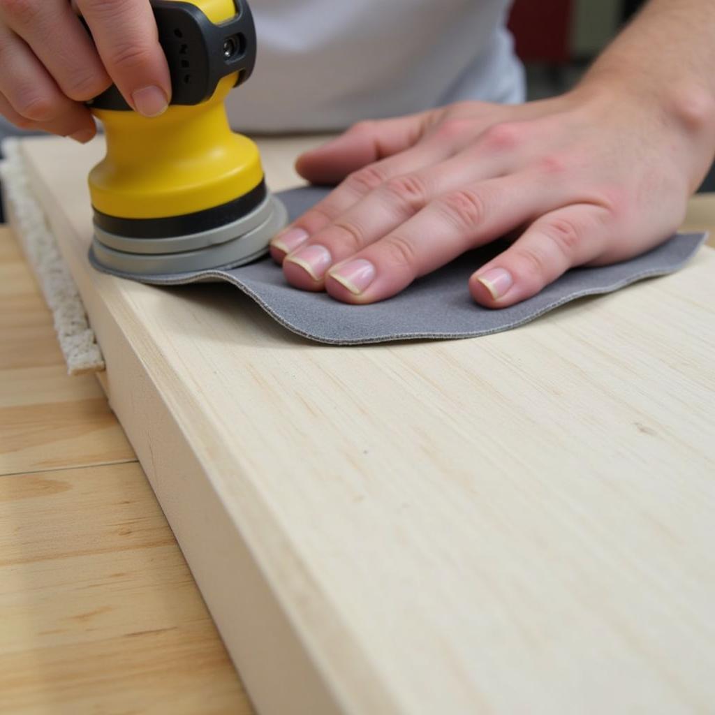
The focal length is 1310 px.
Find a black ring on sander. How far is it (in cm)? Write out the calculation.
Position in the image: (183, 218)
Edges: (94, 225), (264, 200)
Apparent size = √((264 - 94)² + (225 - 200)²) = 172 px
Actual size ≈ 8.3 cm
Depth = focal length · actual size / apparent size = 1310 · 8.3 / 172 = 63.2 cm
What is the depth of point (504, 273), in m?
0.613
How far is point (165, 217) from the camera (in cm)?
62.5
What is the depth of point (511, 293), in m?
0.610
